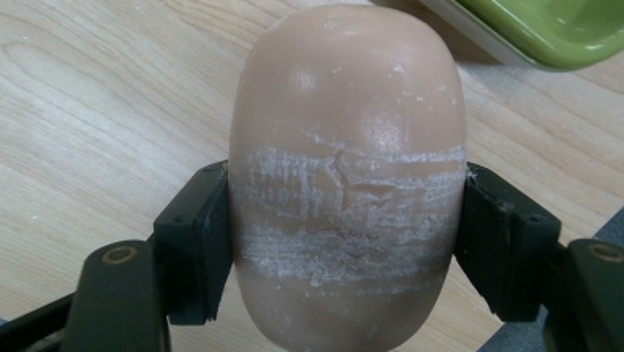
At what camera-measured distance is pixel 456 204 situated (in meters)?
0.081

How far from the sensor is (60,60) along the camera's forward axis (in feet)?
0.448

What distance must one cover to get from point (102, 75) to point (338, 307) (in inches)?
5.00

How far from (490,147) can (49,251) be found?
204 millimetres

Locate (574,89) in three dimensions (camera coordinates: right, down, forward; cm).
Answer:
(10.8, -3.6, 14.0)

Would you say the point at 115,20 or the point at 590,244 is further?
the point at 115,20

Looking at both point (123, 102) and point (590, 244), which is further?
point (123, 102)

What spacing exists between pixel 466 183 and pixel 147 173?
12.7 cm

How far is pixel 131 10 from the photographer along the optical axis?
131 mm

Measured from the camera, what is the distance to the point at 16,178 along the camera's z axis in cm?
15.3

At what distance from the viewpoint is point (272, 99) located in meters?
0.071

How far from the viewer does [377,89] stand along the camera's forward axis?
0.221ft

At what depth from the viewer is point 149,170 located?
152mm

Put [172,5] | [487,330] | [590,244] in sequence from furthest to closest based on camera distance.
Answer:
[487,330], [172,5], [590,244]

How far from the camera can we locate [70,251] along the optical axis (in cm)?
16.5

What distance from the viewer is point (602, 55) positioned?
3.98 inches

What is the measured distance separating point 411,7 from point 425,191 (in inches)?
3.50

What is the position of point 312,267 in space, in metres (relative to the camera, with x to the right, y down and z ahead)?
(0.000, 0.019, 0.075)

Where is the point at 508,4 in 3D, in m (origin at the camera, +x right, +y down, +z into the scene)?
(0.056, -0.049, 0.098)

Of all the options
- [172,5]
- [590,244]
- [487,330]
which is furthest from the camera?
[487,330]

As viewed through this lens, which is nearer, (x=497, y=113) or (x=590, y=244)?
(x=590, y=244)

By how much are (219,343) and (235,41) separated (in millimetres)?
147

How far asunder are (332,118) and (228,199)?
0.034 meters
